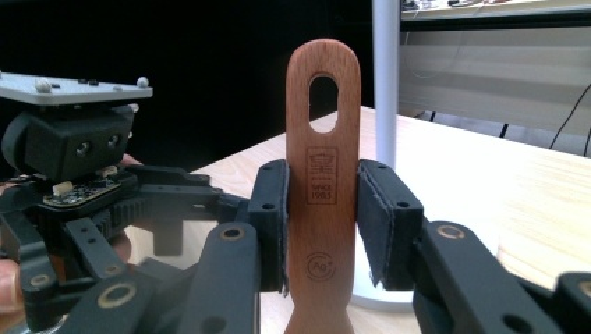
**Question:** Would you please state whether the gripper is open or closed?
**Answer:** The gripper is closed on an object.

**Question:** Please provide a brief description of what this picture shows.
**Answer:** The picture shows a black gripper with a wooden utensil between its jaws, in front of a light-coloured table with a white pole standing on it.

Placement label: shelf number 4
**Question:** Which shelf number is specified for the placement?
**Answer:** Shelf number 4

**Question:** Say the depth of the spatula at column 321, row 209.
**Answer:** about 93 mm

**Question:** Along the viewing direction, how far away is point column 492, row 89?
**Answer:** about 1342 mm

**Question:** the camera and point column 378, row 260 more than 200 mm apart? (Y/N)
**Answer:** N

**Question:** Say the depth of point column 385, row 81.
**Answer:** about 256 mm

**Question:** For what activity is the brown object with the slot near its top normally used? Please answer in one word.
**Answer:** Cooking

